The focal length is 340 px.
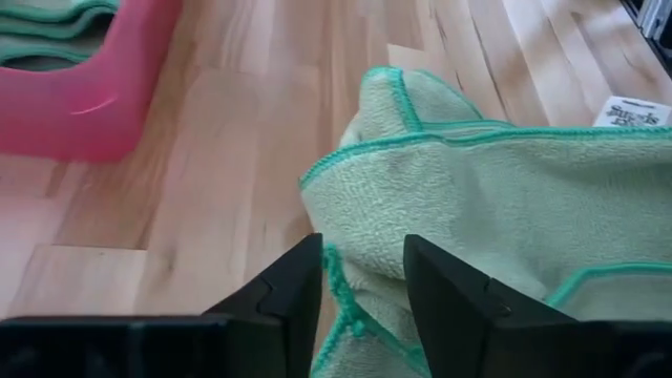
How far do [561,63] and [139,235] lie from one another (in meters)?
0.36

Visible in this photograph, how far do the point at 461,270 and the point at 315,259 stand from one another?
3.5 centimetres

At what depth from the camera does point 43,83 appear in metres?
0.12

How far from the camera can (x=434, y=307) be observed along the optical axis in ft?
0.26

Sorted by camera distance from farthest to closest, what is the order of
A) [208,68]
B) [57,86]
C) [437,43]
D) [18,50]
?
[437,43] → [208,68] → [18,50] → [57,86]

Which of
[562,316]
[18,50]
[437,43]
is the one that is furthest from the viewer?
[437,43]

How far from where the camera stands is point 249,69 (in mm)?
213

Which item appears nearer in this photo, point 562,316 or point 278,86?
point 562,316

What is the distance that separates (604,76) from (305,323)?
373 mm

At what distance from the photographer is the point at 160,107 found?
18.6 centimetres

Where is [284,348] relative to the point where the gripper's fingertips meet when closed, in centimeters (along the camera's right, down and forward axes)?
(-1.9, 0.7, -5.2)

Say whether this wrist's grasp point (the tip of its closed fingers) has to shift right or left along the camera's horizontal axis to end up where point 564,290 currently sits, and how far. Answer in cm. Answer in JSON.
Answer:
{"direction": "right", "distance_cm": 11.9}

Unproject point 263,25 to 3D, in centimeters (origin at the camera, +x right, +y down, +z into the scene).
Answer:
(-5.2, -11.5, 23.3)

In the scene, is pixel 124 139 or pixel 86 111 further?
pixel 124 139

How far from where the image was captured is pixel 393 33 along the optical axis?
26.5cm

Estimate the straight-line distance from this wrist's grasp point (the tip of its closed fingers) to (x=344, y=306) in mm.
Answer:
58

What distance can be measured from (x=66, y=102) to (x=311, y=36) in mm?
159

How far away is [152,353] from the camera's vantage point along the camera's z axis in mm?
34

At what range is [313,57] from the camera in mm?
232

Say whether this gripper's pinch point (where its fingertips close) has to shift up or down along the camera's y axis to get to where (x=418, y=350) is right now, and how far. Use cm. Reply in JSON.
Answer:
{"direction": "down", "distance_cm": 5.5}

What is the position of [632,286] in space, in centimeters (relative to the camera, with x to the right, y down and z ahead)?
(17.9, 5.7, 20.5)

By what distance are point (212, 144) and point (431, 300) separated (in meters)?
0.14

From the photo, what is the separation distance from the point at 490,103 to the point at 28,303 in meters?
0.29

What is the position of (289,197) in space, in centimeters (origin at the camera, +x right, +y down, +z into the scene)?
(-2.6, 0.3, 18.0)

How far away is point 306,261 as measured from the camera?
82mm

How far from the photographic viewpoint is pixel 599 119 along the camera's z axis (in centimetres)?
27.9
